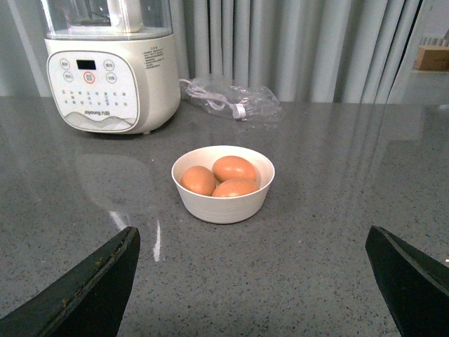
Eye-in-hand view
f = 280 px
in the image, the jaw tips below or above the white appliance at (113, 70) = below
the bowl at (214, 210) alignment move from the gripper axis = 20 mm to the left / 111 mm down
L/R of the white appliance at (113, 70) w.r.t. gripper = left
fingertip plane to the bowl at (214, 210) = 157 mm
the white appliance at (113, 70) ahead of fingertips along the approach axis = 372 mm
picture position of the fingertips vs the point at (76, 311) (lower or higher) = higher
